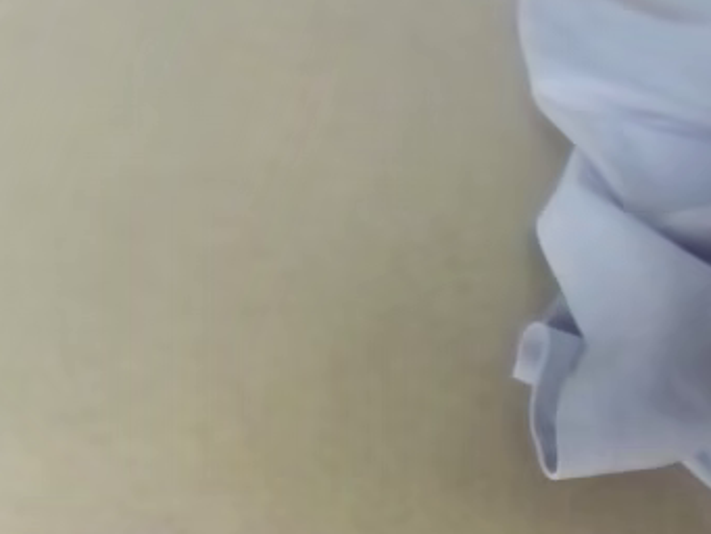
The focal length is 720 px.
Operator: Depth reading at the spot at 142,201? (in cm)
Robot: Approximately 23.0cm.
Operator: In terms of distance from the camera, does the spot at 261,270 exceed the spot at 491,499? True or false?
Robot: true
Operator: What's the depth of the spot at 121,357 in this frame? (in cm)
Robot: It's 19.2cm away.
